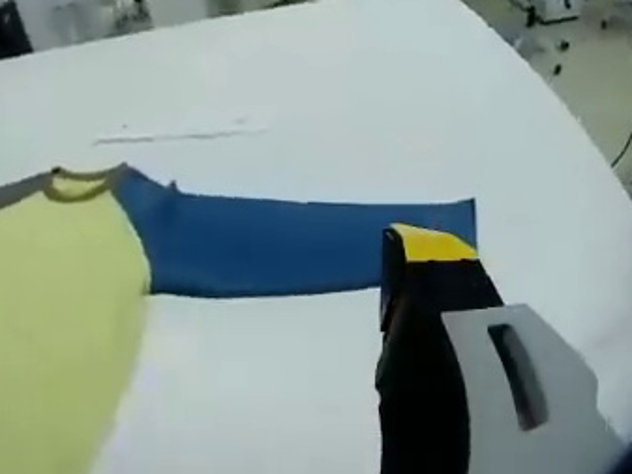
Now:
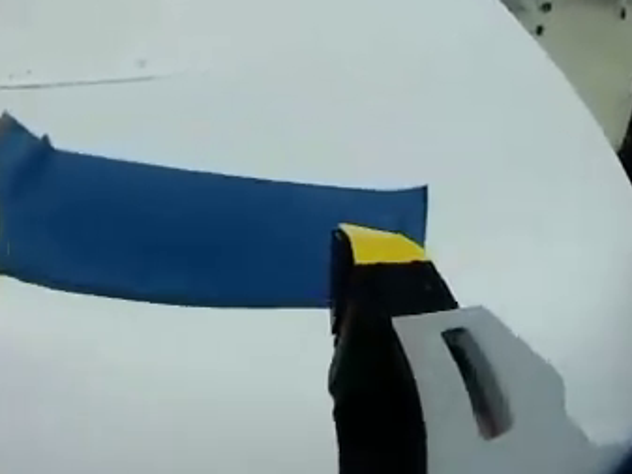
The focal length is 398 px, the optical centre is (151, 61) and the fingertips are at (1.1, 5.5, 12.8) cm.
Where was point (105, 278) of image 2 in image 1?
[242, 291]
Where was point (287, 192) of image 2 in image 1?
[370, 212]
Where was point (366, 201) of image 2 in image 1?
[424, 214]
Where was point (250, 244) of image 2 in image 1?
[350, 251]
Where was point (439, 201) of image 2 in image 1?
[484, 216]
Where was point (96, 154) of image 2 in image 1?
[219, 195]
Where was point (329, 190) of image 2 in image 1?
[400, 209]
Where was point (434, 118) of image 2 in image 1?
[471, 154]
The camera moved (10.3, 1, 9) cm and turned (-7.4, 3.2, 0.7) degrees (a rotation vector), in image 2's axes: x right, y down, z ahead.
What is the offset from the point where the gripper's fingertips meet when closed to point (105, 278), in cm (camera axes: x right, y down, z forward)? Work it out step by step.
In image 1: (242, 291)
Lens distortion: too large to triangulate
Depth by eye ≈ 23.7 cm
Right of the camera ≈ -3.1 cm
Down from the camera ≈ 14.5 cm
From the fingertips = (right, down, depth) − fingertips = (-3.1, 14.5, 23.7) − (1.1, 5.5, 12.8) = (-4.2, 9.0, 10.9) cm
If I closed now, would that point be between the fingertips? no
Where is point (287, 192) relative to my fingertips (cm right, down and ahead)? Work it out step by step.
In image 1: (370, 212)
Lens distortion: too large to triangulate
Depth by eye ≈ 25.9 cm
Right of the camera ≈ 9.6 cm
Down from the camera ≈ 9.2 cm
From the fingertips = (right, down, depth) − fingertips = (9.6, 9.2, 25.9) − (1.1, 5.5, 12.8) = (8.5, 3.7, 13.1) cm
If I closed now, would that point be between the fingertips? no
